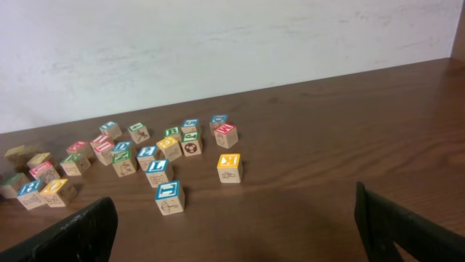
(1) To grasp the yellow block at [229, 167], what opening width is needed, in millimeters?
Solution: The width across the yellow block at [229, 167] works out to 35 mm.
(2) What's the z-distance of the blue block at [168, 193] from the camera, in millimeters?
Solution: Seen from the camera, the blue block at [168, 193] lies at a depth of 303 mm.
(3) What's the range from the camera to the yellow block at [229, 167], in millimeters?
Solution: Looking through the camera, the yellow block at [229, 167] is about 330 mm away.
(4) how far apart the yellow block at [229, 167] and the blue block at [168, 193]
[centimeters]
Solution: The 3D distance between the yellow block at [229, 167] and the blue block at [168, 193] comes to 8.7 cm.
